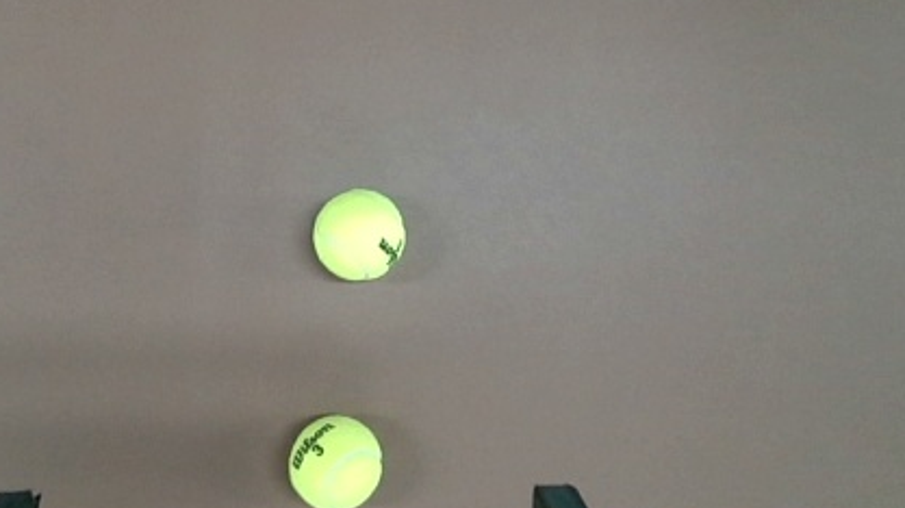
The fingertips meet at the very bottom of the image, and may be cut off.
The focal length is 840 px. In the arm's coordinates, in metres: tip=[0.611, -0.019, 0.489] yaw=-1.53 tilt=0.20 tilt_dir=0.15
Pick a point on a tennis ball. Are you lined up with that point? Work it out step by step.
Tennis ball: pixel (333, 463)
Where the gripper would land: (336, 323)
Gap right in the image: about -0.003 m
Gap up in the image: about -0.093 m
Image right, in the arm's axes = (cos(yaw), sin(yaw)) = (cos(-1.53), sin(-1.53)) = (0.041, -0.999)
Image up, in the arm's axes = (-sin(yaw), cos(yaw)) = (0.999, 0.041)
Move = gap right * image right + gap up * image up = -0.003 * (0.041, -0.999) + (-0.093) * (0.999, 0.041) = (-0.093, -0.001) m
Target = tip + move = (0.611, -0.019) + (-0.093, -0.001) = (0.518, -0.020) m
Length of the move = sqrt((-0.093)^2 + (-0.001)^2) = 0.093 m
Lined up (within 0.02 m)? 0.093 >= 0.02, so no
